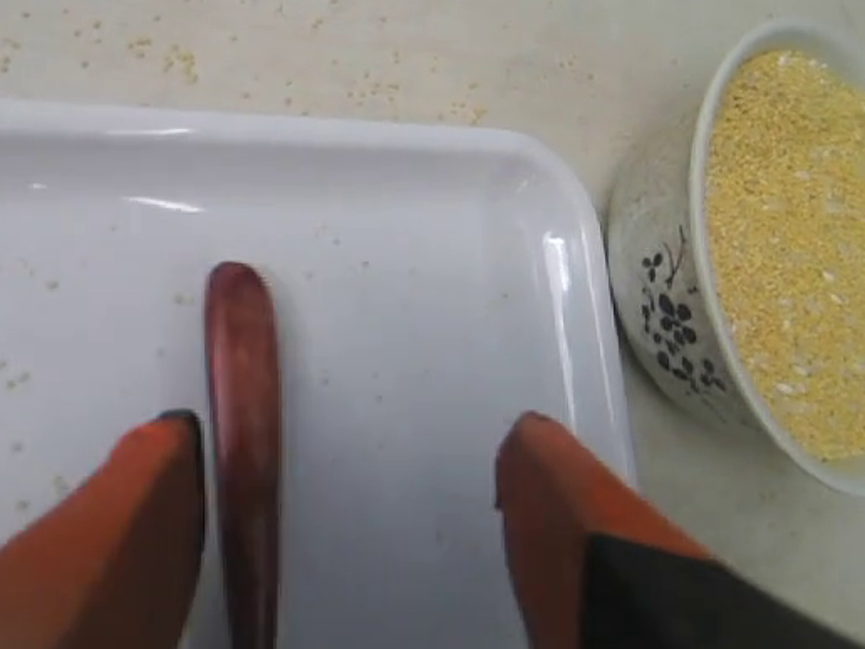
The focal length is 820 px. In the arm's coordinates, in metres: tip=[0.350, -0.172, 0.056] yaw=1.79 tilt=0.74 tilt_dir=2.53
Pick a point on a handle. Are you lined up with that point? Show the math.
Handle: at (242, 441)
Going straight down, the gripper lands at: (214, 437)
Gap right in the picture ≈ 0.006 m
Gap up in the picture ≈ 0.000 m
Picture right, in the arm's axes = (cos(yaw), sin(yaw)) = (cos(1.79), sin(1.79)) = (-0.217, 0.976)
Picture up, in the arm's axes = (-sin(yaw), cos(yaw)) = (-0.976, -0.217)
Move = gap right · picture right + gap up · picture up = 0.006 · (-0.217, 0.976) + 0.000 · (-0.976, -0.217) = (-0.001, 0.006) m
Goal = tip + move = (0.350, -0.172) + (-0.001, 0.006) = (0.349, -0.166) m
Distance to move = √((-0.001)² + 0.006²) = 0.006 m
Lined up (within 0.02 m)? 0.006 < 0.02, so yes
